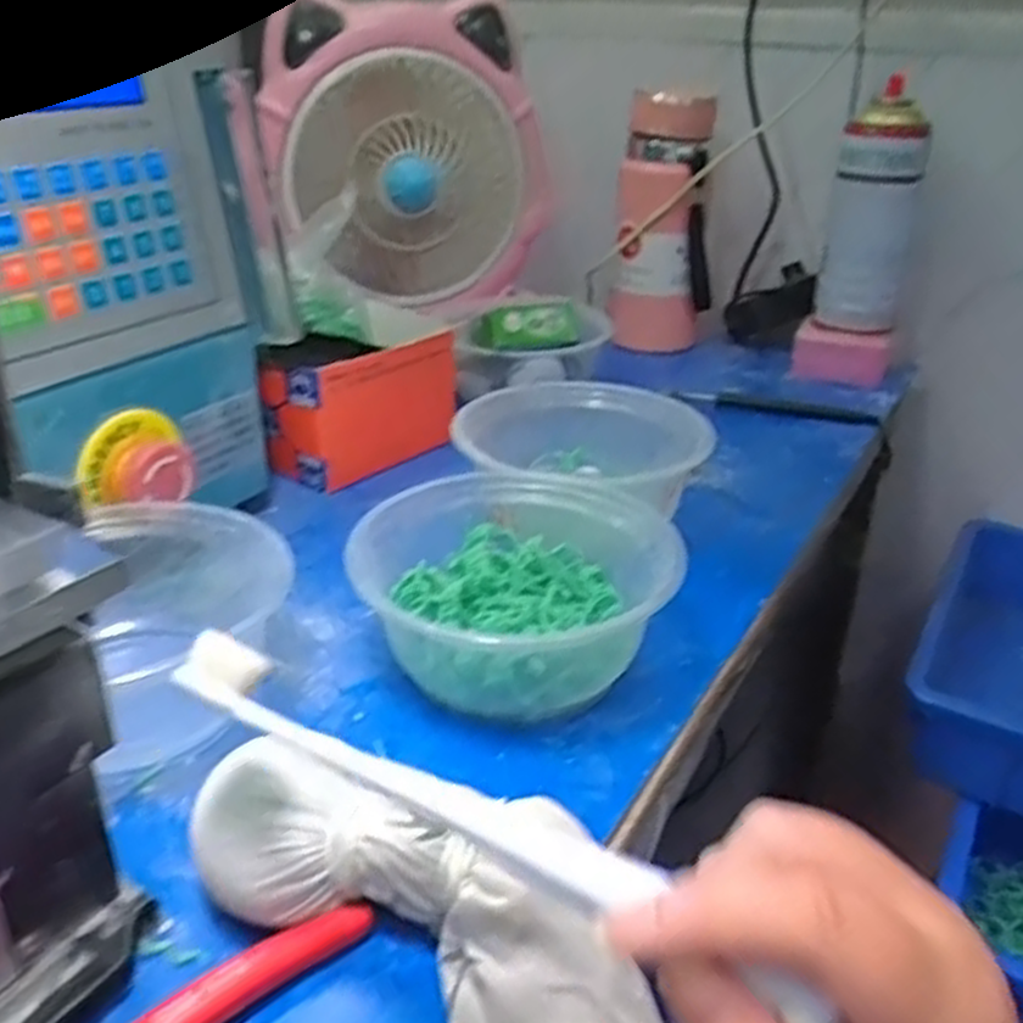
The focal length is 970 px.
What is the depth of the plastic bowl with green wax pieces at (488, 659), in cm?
41.9
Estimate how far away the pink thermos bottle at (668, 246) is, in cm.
78.2
